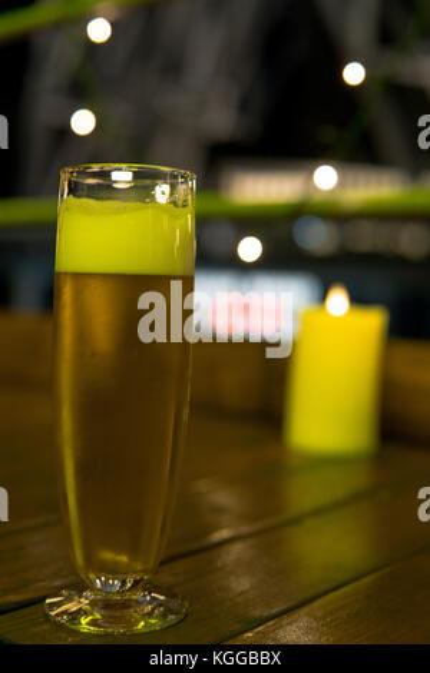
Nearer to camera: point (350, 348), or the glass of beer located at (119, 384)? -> glass of beer located at (119, 384)
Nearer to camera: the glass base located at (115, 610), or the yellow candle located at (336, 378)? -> glass base
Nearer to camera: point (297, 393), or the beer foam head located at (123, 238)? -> beer foam head located at (123, 238)
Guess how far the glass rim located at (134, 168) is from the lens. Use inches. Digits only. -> 21.7
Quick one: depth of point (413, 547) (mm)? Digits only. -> 649
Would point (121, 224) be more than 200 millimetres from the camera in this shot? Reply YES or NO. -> YES
